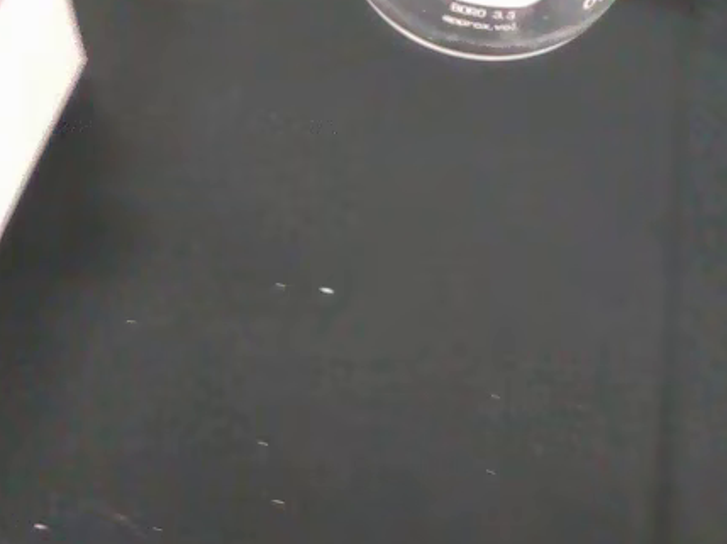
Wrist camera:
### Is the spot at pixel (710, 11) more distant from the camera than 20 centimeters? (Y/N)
Y.

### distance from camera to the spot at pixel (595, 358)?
38.8 centimeters.

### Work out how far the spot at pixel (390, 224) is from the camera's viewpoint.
41.5 centimeters.

